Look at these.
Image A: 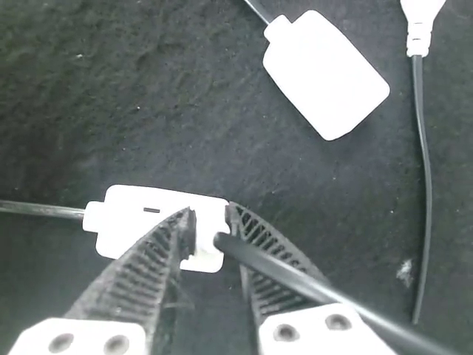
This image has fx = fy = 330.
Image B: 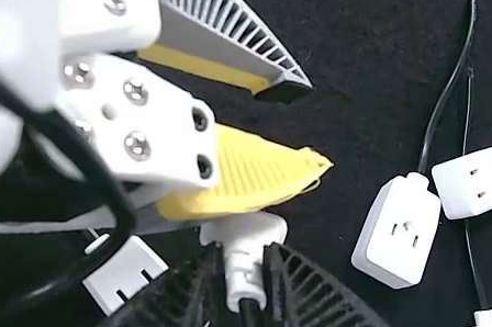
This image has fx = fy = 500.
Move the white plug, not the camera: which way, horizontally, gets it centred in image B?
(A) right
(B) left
B
